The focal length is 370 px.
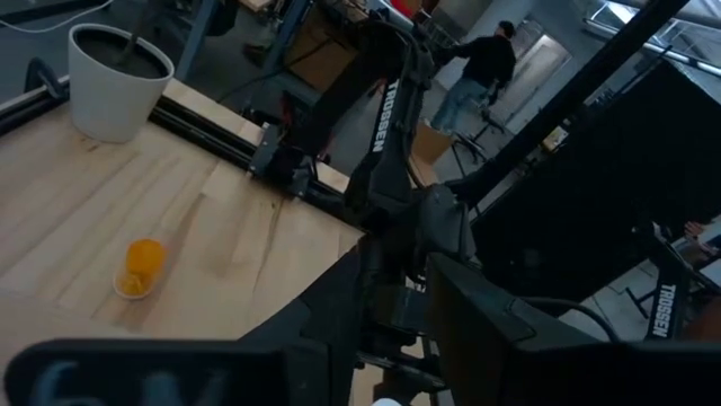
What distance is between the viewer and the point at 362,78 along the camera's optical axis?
0.56 metres

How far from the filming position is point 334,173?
3.096ft

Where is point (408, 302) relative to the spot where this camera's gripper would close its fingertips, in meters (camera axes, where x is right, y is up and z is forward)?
(0.028, -0.061, 0.194)

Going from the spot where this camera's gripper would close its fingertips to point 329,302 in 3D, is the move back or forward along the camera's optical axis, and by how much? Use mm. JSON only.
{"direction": "back", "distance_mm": 38}

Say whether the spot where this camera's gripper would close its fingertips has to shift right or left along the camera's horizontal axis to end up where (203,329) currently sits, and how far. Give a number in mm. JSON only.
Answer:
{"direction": "left", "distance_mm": 216}

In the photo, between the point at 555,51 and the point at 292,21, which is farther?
the point at 555,51

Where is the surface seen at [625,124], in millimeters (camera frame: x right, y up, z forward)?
(609, 189, 836)

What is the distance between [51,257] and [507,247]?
92.2 cm

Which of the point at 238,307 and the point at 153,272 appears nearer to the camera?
the point at 153,272

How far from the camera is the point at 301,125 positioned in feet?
2.22

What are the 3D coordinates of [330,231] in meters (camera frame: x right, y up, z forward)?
(-0.068, -0.054, 0.772)

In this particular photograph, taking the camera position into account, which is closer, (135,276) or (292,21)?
(135,276)

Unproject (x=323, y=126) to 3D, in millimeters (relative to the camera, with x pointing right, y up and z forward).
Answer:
(-70, 142, 655)

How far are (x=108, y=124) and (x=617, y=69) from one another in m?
0.87

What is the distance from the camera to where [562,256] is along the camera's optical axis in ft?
3.05

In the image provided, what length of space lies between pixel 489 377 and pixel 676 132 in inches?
40.74

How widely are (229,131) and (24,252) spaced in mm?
440

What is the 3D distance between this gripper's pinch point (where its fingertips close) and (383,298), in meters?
0.23

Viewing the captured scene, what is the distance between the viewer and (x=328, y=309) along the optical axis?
0.226ft

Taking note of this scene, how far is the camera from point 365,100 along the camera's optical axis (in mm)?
600

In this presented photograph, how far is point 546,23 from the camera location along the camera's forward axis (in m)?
5.02

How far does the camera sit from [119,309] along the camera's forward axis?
1.397 ft

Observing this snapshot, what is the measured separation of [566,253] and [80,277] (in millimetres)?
988

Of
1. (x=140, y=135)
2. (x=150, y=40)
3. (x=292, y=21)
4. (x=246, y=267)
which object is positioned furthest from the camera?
(x=150, y=40)

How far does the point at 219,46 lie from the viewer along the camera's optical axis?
118.83 inches

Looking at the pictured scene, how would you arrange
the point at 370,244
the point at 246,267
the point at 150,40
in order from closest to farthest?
the point at 370,244 → the point at 246,267 → the point at 150,40

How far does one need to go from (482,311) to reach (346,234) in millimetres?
733
